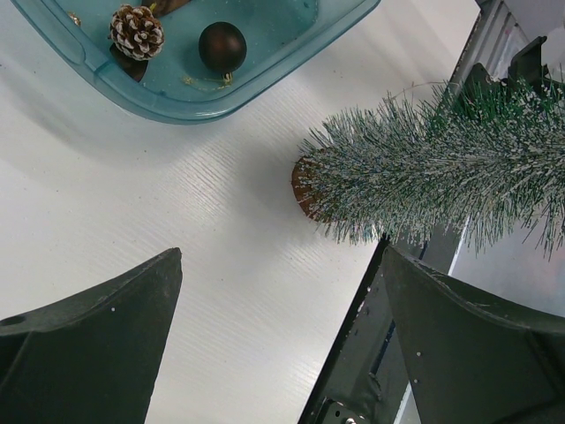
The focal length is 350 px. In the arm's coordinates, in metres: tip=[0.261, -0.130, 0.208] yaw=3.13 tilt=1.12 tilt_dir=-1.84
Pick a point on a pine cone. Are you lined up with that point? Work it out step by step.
Pine cone: at (136, 33)
Going straight down, the gripper lands at: (183, 266)
Offset right in the picture ≈ -0.058 m
Offset up in the picture ≈ 0.199 m
Picture right, in the arm's axes = (cos(yaw), sin(yaw)) = (cos(3.13), sin(3.13)) = (-1.000, 0.012)
Picture up, in the arm's axes = (-sin(yaw), cos(yaw)) = (-0.012, -1.000)
Move = offset right · picture right + offset up · picture up = -0.058 · (-1.000, 0.012) + 0.199 · (-0.012, -1.000) = (0.056, -0.200) m
Target = tip + move = (0.261, -0.130) + (0.056, -0.200) = (0.317, -0.330) m
Distance to move = √(0.056² + (-0.200)²) = 0.208 m
Lined up (within 0.02 m)? 0.208 ≥ 0.02, so no
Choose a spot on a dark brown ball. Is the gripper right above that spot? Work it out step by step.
Dark brown ball: at (222, 46)
Going straight down, the gripper lands at: (183, 266)
Offset right in the picture ≈ 0.018 m
Offset up in the picture ≈ 0.207 m
Picture right, in the arm's axes = (cos(yaw), sin(yaw)) = (cos(3.13), sin(3.13)) = (-1.000, 0.012)
Picture up, in the arm's axes = (-sin(yaw), cos(yaw)) = (-0.012, -1.000)
Move = offset right · picture right + offset up · picture up = 0.018 · (-1.000, 0.012) + 0.207 · (-0.012, -1.000) = (-0.020, -0.207) m
Target = tip + move = (0.261, -0.130) + (-0.020, -0.207) = (0.241, -0.337) m
Distance to move = √((-0.020)² + (-0.207)²) = 0.208 m
Lined up (within 0.02 m)? 0.208 ≥ 0.02, so no
